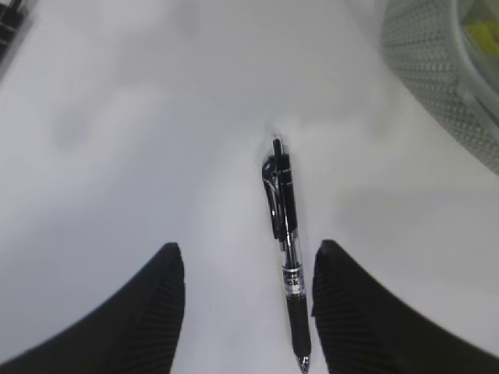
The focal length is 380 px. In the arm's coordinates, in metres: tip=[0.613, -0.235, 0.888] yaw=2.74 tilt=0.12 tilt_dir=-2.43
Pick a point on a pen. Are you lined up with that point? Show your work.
Pen: pixel (276, 169)
Where the gripper would land: (234, 164)
Gap right in the picture ≈ 0.022 m
Gap up in the picture ≈ 0.000 m
Picture right, in the arm's axes = (cos(yaw), sin(yaw)) = (cos(2.74), sin(2.74)) = (-0.920, 0.391)
Picture up, in the arm's axes = (-sin(yaw), cos(yaw)) = (-0.391, -0.920)
Move = gap right * picture right + gap up * picture up = 0.022 * (-0.920, 0.391) + 0.000 * (-0.391, -0.920) = (-0.020, 0.009) m
Goal = tip + move = (0.613, -0.235) + (-0.020, 0.009) = (0.593, -0.226) m
Distance to move = sqrt((-0.020)^2 + 0.009^2) = 0.022 m
Lined up (within 0.02 m)? 0.022 >= 0.02, so no
